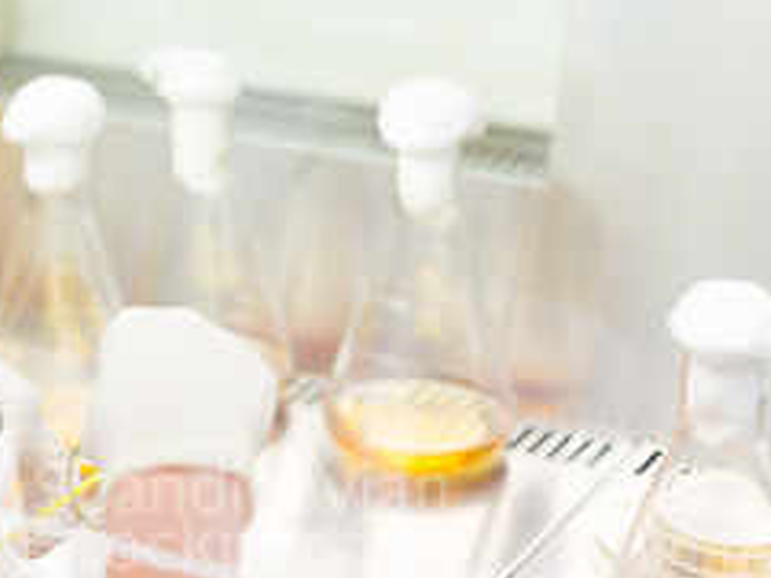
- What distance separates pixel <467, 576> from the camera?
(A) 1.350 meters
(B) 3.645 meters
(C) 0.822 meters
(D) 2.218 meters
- A
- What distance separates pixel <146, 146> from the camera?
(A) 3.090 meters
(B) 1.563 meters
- B
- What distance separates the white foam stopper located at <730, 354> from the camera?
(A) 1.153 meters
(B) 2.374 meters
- A
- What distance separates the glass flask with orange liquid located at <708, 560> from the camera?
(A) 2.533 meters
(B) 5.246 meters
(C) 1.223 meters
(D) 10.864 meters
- C
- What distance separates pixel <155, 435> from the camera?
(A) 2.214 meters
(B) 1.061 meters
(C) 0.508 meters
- B
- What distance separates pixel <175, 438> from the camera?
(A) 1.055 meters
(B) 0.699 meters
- A
